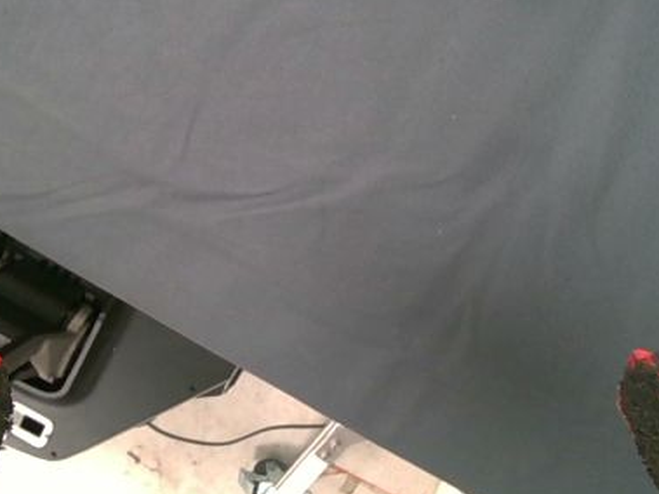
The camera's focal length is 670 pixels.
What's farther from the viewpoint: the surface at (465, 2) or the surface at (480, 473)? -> surface at (480, 473)
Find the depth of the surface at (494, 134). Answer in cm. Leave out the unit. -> 31.7
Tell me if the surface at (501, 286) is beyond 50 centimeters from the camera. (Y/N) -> N
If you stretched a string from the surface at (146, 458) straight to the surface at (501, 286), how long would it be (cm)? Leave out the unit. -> 117.2
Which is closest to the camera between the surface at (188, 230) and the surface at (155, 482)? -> surface at (188, 230)
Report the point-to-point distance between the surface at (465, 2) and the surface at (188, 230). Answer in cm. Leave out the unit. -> 16.9
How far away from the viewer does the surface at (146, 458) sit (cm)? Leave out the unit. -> 134.3
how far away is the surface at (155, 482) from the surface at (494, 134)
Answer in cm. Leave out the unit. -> 124.5
